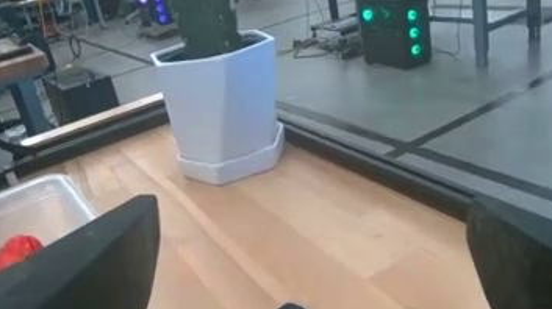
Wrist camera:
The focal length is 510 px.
Prompt: Is it more than 90 centimetres from the camera to the point at column 202, row 239?
Response: Nope

Prompt: From where the camera is, is the point at column 286, row 306 the more distant one compared to the point at column 211, row 225?
Response: Nope

Prompt: Which sits closer to the camera, the point at column 410, row 284 or the point at column 269, row 170, in this frame?
Response: point at column 410, row 284

Prompt: What is the distance between the camera and the point at column 299, row 253? Answer in cm. Just the number.
Response: 42.2

Prompt: What is the distance between the camera and the point at column 301, row 69? Answer in cm. Just the number.
Response: 334.0

